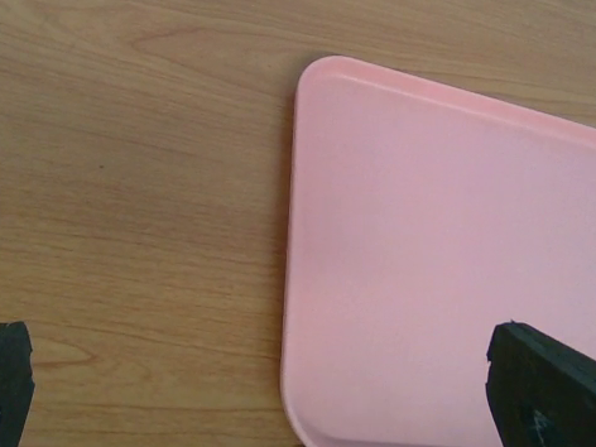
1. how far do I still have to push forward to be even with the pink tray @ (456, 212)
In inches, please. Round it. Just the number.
7
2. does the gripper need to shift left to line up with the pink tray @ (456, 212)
no
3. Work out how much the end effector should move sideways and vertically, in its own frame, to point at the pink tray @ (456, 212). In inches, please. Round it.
right: 5, down: 3
